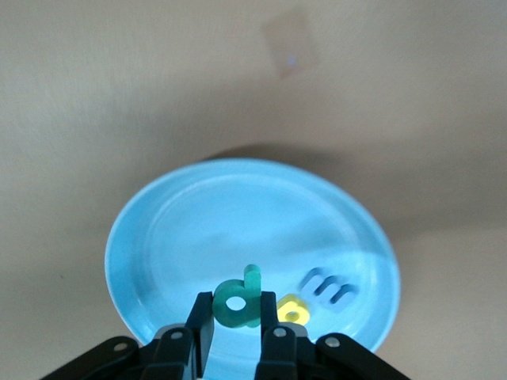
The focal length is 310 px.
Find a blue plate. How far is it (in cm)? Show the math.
Pixel: (211, 218)
Edge pixels: (106, 248), (394, 257)
Size in the image = √((394 - 106)² + (257 - 248)²) = 288 px
Actual size ≈ 18.4 cm
Distance from the camera = focal length × actual size / size in the image = 310 × 18.4 / 288 = 19.8 cm
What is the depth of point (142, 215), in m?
0.20
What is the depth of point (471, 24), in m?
0.15
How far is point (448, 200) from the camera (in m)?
0.19
